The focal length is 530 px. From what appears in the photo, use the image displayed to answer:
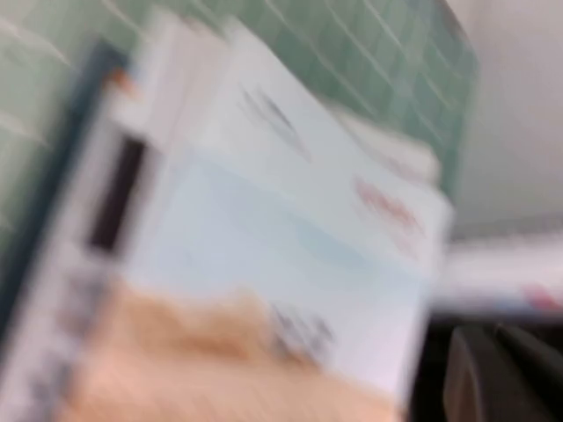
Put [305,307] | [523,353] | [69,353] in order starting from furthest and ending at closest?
[305,307] > [69,353] > [523,353]

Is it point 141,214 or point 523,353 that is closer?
point 523,353

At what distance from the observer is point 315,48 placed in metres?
0.382

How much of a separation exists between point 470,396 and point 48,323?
13.7 centimetres

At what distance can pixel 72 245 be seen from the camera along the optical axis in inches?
7.27

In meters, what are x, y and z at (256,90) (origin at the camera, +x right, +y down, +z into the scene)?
(-0.008, -0.059, 0.248)

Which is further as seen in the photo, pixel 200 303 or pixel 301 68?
pixel 301 68

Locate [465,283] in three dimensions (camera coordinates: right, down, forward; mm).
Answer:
(123, 43, 346)

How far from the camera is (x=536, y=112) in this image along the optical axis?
1.832 ft

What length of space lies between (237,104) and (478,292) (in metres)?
0.204

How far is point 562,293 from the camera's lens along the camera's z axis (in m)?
0.315

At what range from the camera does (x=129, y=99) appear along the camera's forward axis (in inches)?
7.80

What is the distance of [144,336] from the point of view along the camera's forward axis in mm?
199

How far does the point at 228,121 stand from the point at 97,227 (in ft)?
0.249

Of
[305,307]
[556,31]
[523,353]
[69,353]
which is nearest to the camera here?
[523,353]

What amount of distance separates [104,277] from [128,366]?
34mm

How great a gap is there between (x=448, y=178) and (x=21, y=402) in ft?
1.534

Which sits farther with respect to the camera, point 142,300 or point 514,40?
point 514,40

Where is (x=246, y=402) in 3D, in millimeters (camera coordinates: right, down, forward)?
(-12, 83, 240)

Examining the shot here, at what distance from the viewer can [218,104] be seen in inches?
9.06

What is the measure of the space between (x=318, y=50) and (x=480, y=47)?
318 mm

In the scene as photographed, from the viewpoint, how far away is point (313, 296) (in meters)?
0.279

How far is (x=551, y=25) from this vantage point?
22.47 inches
